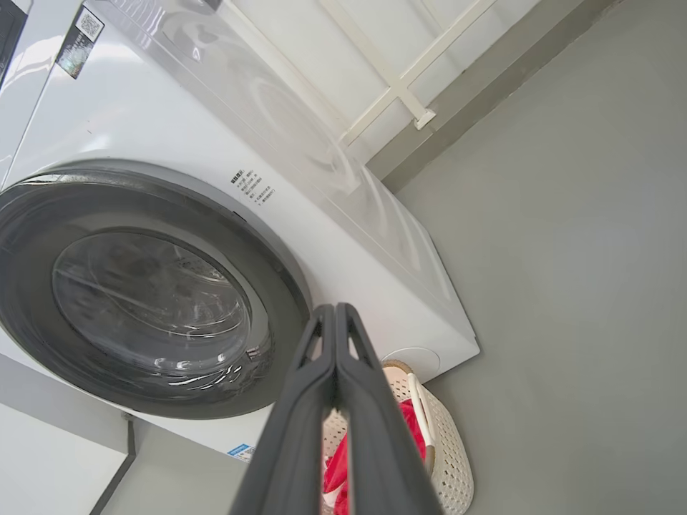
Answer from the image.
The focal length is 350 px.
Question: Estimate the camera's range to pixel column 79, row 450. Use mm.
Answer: Maybe 1155 mm.

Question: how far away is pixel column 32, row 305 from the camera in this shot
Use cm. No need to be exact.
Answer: Somewhere near 50 cm.

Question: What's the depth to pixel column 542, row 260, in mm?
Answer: It's roughly 695 mm from the lens.

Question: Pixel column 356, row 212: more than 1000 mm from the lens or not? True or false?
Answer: false

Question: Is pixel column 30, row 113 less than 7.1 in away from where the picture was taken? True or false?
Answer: false

